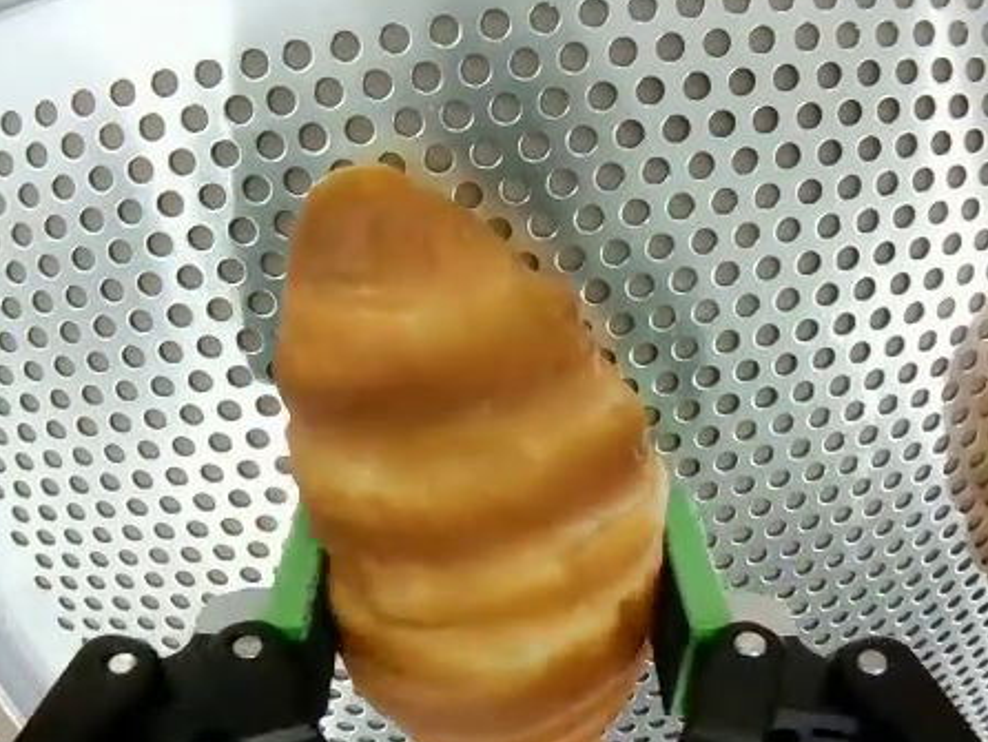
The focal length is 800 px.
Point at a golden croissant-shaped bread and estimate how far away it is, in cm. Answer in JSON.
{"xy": [481, 479], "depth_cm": 10.8}
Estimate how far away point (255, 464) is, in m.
0.156
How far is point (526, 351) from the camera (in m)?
0.110
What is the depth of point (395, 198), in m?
0.115
